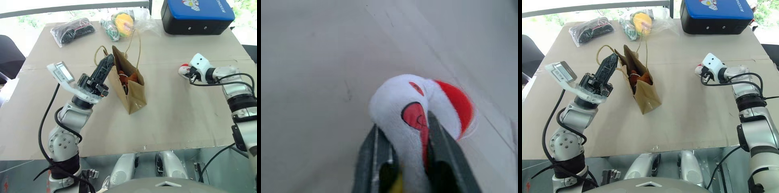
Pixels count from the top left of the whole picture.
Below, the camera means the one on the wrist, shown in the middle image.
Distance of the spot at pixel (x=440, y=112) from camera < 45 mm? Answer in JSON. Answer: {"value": false}
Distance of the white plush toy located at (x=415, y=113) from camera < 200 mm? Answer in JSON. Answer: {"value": true}
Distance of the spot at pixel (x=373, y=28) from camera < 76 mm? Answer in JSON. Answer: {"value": false}
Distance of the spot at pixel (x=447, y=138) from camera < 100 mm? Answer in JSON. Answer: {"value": true}
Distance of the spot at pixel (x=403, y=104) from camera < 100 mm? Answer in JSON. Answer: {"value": true}
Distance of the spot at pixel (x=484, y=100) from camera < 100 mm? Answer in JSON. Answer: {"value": false}
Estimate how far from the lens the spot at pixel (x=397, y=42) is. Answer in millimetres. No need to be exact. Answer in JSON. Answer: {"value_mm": 149}
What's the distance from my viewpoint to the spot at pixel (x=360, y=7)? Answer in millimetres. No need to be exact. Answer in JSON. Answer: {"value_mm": 150}
